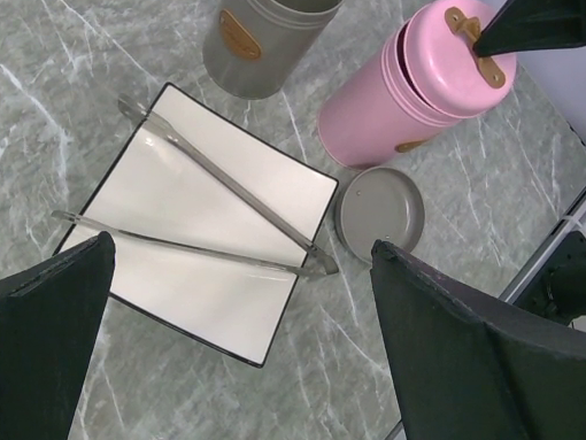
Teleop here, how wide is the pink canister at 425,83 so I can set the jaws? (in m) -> 0.099 m
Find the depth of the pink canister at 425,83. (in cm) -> 38.8 cm
